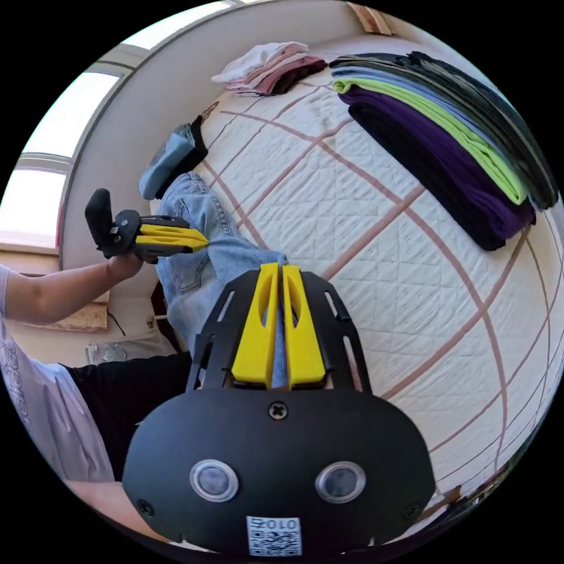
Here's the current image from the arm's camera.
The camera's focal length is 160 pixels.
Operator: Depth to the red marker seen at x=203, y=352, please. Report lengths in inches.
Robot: red marker not visible
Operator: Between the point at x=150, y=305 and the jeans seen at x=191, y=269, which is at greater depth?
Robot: point at x=150, y=305
